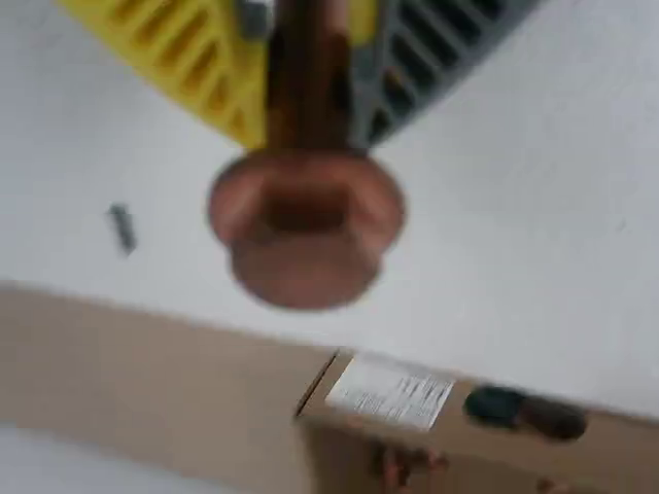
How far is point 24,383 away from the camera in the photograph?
28.1 cm

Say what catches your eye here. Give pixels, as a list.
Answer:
- copper-coloured metal bolt (304, 220)
